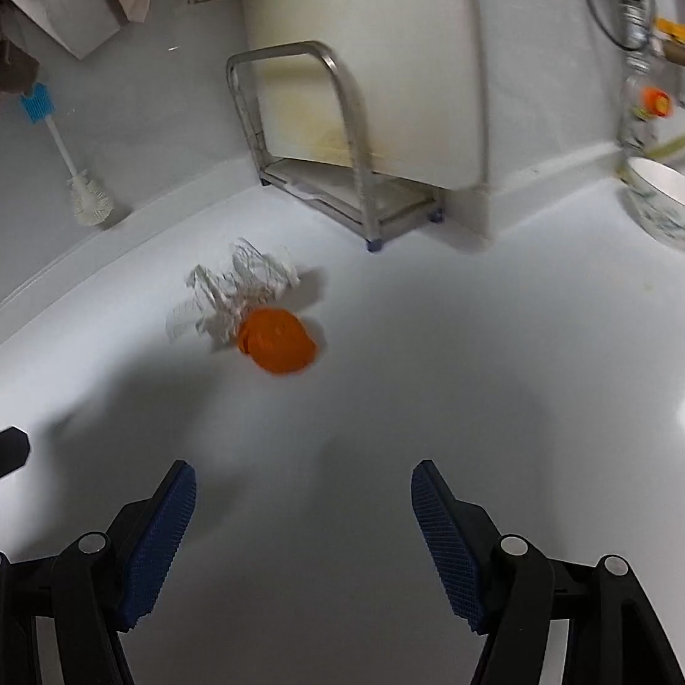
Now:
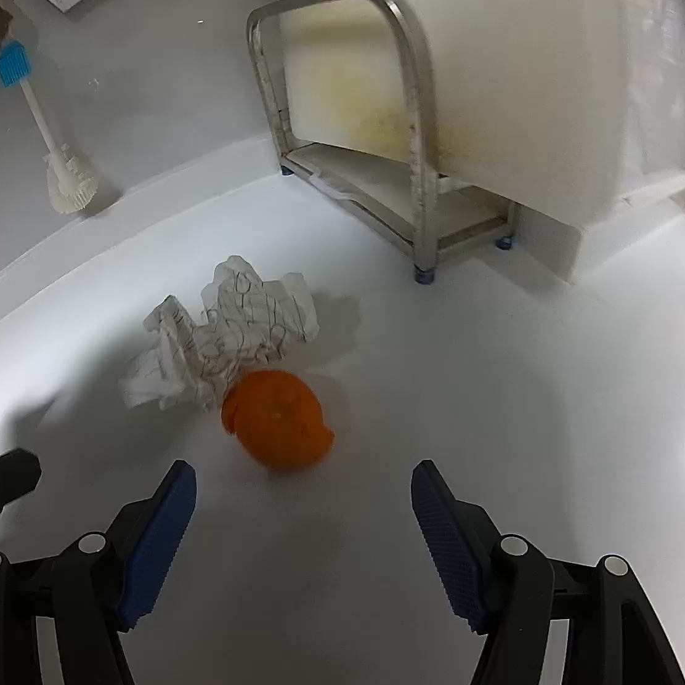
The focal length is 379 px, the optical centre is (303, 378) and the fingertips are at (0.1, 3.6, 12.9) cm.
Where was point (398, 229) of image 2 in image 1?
[351, 215]
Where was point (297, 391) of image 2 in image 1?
[290, 324]
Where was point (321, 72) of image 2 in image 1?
[285, 103]
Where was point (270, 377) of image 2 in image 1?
[269, 313]
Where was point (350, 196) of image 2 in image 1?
[316, 196]
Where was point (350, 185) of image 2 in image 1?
[315, 188]
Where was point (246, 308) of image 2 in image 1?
[251, 268]
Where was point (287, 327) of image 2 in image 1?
[278, 279]
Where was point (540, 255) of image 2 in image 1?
[464, 222]
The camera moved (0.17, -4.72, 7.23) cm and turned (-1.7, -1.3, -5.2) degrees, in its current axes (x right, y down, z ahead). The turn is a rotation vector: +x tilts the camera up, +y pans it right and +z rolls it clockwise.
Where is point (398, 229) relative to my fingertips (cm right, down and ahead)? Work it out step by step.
Match in image 1: (351, 215)
Lens distortion: too large to triangulate
Depth: about 20.6 cm
Right of the camera: about 5.6 cm
Down from the camera: about -8.8 cm
From the fingertips = (right, down, depth) - fingertips = (5.6, -8.8, 20.6) - (0.1, 3.6, 12.9) = (5.5, -12.4, 7.7) cm
Would closing now pinch that exact spot? no
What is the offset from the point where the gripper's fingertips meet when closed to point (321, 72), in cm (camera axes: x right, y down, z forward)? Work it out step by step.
Match in image 1: (285, 103)
Lens distortion: too large to triangulate
Depth: about 19.1 cm
Right of the camera: about 1.2 cm
Down from the camera: about -20.4 cm
From the fingertips = (right, down, depth) - fingertips = (1.2, -20.4, 19.1) - (0.1, 3.6, 12.9) = (1.1, -24.0, 6.2) cm
Would closing now pinch that exact spot? no
